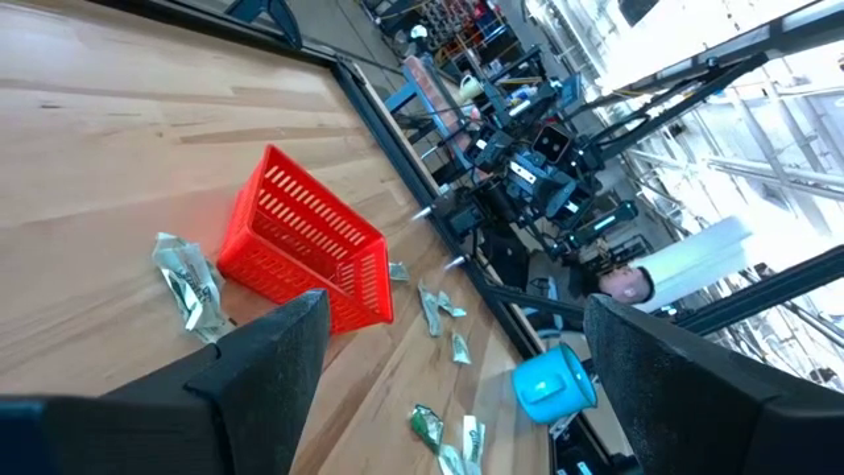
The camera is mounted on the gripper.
lateral correction for the red basket at column 306, row 240 (cm) = 13 left
forward distance from the fingertips along the tool axis to the red basket at column 306, row 240 (cm) = 29
